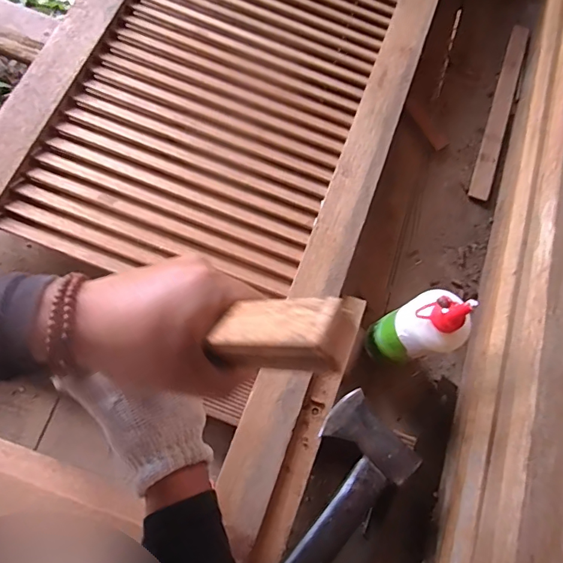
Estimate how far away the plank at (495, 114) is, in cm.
77.1
